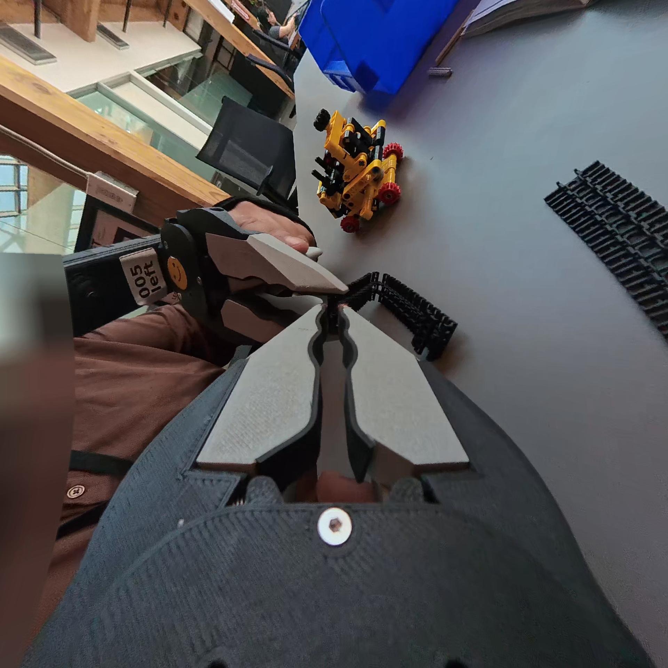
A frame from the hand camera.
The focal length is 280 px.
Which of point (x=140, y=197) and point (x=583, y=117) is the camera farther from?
Point (x=140, y=197).
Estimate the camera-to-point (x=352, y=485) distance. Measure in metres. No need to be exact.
0.16 meters.
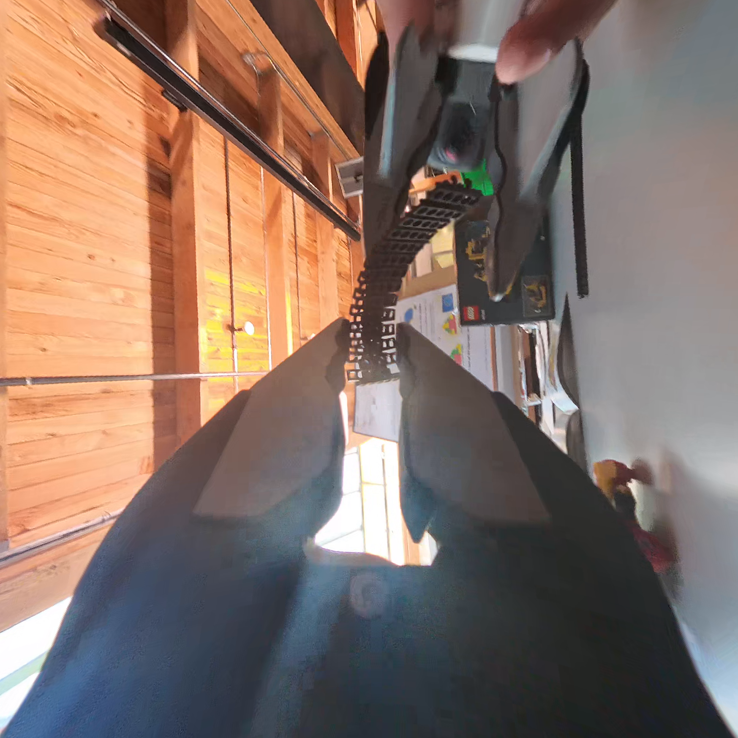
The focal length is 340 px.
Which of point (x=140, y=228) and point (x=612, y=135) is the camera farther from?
Point (x=140, y=228).
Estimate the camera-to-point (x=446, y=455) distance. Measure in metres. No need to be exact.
0.08 meters.
